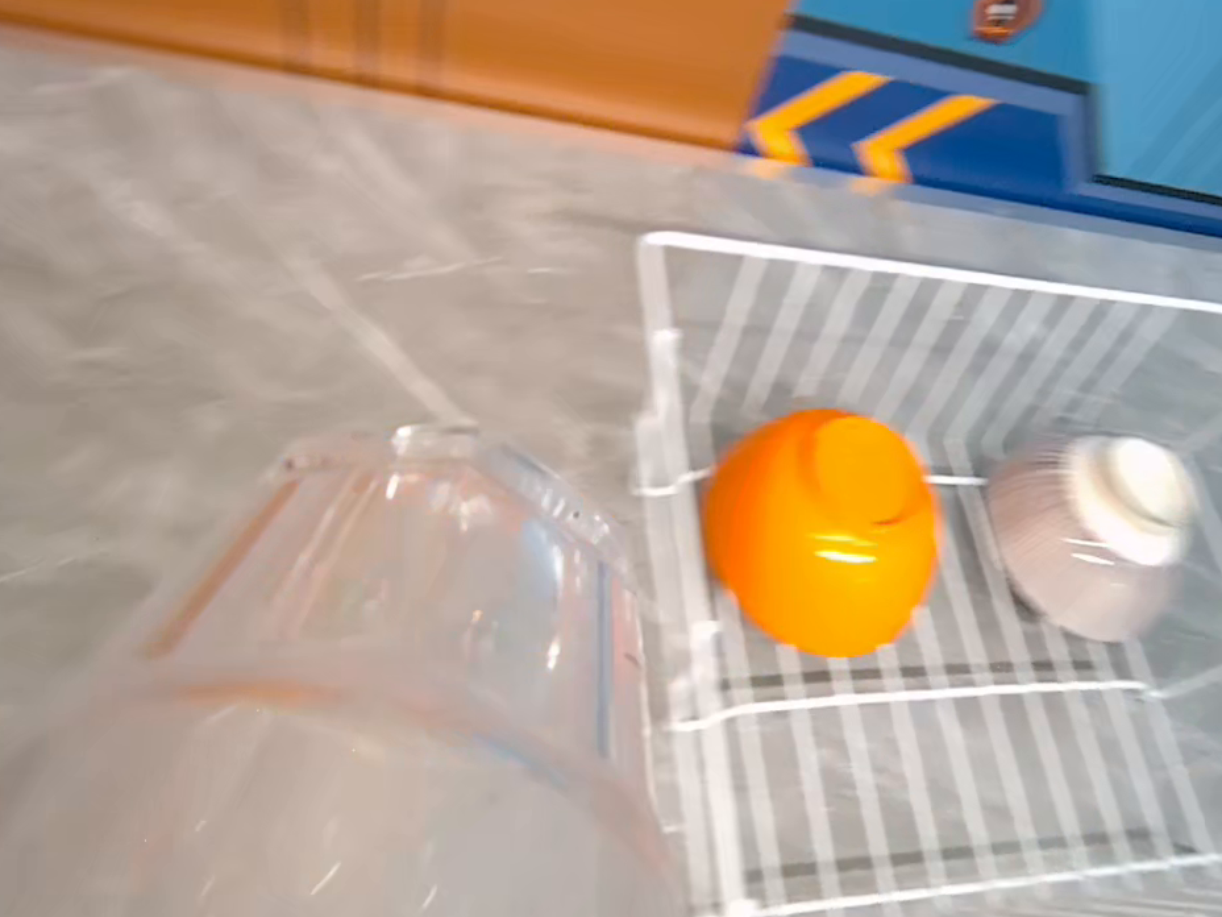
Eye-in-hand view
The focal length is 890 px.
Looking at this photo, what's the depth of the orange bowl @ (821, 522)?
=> 14.8 inches
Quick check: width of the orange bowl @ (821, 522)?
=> 4.2 inches
